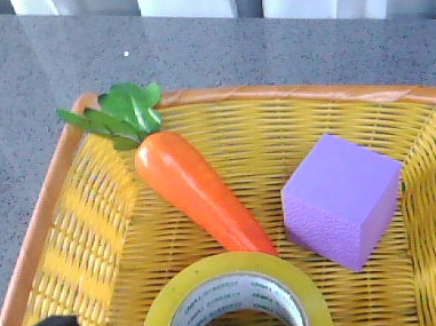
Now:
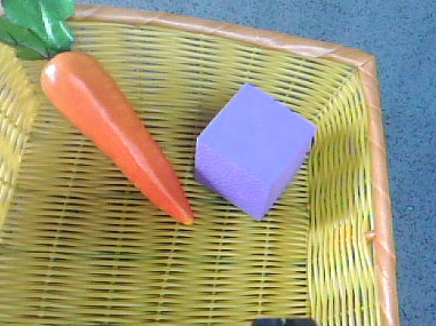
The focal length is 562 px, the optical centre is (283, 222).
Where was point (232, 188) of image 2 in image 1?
[324, 239]
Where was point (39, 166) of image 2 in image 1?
[140, 246]
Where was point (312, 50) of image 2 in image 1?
[387, 95]
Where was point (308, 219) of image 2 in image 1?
[411, 264]
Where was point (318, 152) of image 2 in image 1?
[411, 195]
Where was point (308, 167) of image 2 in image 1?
[403, 213]
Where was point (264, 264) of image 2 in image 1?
[370, 317]
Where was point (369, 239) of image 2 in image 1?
out of view
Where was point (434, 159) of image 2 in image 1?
out of view
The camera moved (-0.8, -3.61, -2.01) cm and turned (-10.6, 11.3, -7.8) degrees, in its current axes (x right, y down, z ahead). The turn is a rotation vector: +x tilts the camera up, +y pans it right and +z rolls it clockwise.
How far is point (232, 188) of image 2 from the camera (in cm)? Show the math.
Match in image 1: (324, 239)
Lens distortion: small
Corrected for the turn = (324, 239) rotated by (10.6, -11.3, 7.8) degrees = (217, 132)
Shift in y = 132 − 188 = -56 px
Pixels from centre = 132 − 222 = -90 px
Depth = (focal length × move down − pixels from centre × move ahead) ÷ shift = (562 × (-3.61) − (-90) × (-2.01)) ÷ (-56) = (-2028.82 − 180.9) ÷ (-56) = -2209.72 ÷ (-56) = 39.5 cm
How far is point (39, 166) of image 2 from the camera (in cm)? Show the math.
Match in image 1: (140, 246)
Lens distortion: small
Corrected for the turn = (140, 246) rotated by (10.6, -11.3, 7.8) degrees = (17, 110)
Shift in y = 110 − 166 = -56 px
Pixels from centre = 110 − 222 = -112 px
Depth = (focal length × move down − pixels from centre × move ahead) ÷ shift = (562 × (-3.61) − (-112) × (-2.01)) ÷ (-56) = (-2028.82 − 225.12) ÷ (-56) = -2253.94 ÷ (-56) = 40.2 cm
